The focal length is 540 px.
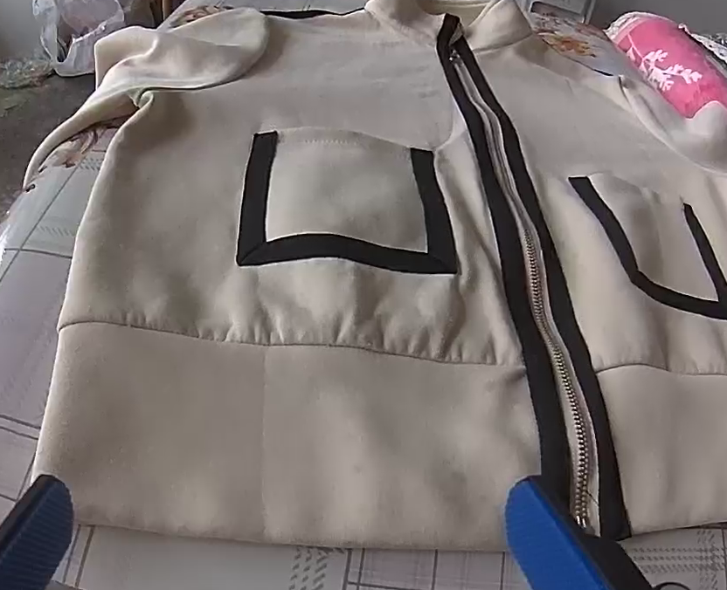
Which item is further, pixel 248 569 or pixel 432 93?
pixel 432 93

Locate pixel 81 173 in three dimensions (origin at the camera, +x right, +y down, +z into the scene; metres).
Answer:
(-0.175, -0.081, 0.300)

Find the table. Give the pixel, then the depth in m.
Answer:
(370, 588), 0.179 m

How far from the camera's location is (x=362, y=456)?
0.208m

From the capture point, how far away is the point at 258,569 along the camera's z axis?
177mm

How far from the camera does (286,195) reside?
287 mm

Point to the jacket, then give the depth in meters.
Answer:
(370, 309), 0.247 meters

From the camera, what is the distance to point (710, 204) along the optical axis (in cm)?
38.3

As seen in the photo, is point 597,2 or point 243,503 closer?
point 243,503

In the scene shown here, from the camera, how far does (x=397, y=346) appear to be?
239 millimetres

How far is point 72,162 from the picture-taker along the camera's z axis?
1.007 feet

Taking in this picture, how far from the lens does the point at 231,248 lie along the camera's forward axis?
0.845 ft

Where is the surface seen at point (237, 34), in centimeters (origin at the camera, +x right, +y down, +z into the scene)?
(-10.0, -22.5, 41.2)

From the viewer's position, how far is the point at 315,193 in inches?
11.56

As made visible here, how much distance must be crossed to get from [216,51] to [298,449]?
1.061 ft

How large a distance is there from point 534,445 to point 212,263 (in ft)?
0.556

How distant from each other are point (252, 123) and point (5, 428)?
23.6 cm

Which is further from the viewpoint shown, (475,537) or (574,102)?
(574,102)

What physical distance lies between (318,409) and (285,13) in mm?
457
